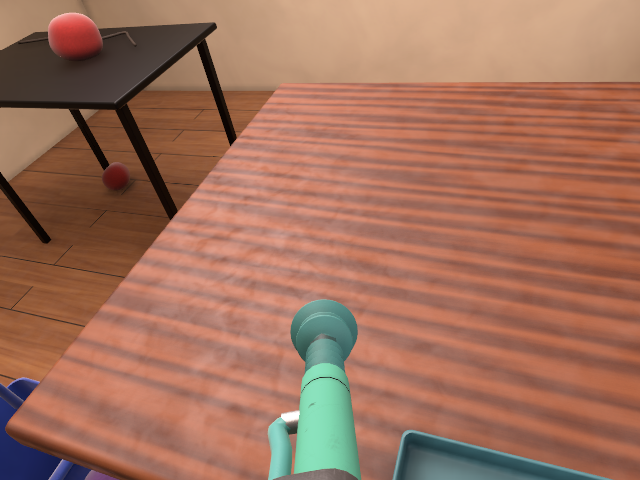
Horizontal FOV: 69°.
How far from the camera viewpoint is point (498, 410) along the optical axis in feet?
1.637

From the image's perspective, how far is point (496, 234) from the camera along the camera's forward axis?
27.07 inches

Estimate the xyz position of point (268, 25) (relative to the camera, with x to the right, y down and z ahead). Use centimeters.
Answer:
(-28.6, -119.1, 257.6)

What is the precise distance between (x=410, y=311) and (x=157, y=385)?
339 millimetres

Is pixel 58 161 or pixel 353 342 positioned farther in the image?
pixel 58 161

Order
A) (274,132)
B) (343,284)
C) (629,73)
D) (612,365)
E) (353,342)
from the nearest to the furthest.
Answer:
(353,342) < (612,365) < (343,284) < (274,132) < (629,73)

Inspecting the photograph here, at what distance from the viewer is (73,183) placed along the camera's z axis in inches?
95.48

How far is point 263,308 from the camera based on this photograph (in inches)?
25.79

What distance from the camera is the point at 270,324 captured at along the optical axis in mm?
632

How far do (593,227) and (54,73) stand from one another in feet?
5.347

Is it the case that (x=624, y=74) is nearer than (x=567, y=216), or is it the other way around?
(x=567, y=216)

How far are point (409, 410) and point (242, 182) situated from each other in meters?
0.543

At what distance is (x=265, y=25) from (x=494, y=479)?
2.610m

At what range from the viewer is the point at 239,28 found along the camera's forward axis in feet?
8.676

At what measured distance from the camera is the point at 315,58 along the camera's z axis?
103.22 inches

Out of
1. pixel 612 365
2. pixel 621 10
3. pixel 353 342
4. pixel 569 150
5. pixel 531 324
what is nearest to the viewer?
pixel 353 342

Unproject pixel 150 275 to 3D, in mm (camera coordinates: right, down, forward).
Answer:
(-271, 57, 743)

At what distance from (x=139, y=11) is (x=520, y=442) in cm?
307.2

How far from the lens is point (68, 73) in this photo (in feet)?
4.964

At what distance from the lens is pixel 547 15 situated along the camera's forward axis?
2.112 m

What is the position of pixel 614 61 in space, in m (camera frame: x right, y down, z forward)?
(1.367, -0.829, 2.153)

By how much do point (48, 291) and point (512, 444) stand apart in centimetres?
187.0

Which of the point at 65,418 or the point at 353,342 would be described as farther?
the point at 65,418
